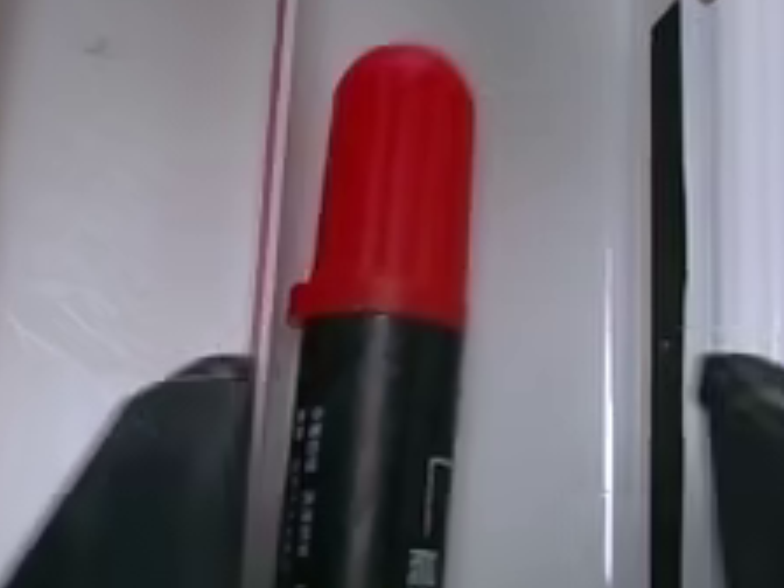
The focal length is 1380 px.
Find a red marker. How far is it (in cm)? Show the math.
Position in the image: (362, 502)
Opposite edges: (289, 492), (446, 505)
Size in the image = √((446 - 289)² + (505 - 492)²) = 158 px
Physical size ≈ 1.6 cm
Distance = focal length · physical size / size in the image = 1380 · 1.6 / 158 = 14.0 cm
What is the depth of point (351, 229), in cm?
14.8
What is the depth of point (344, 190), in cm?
15.0
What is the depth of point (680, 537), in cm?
15.1
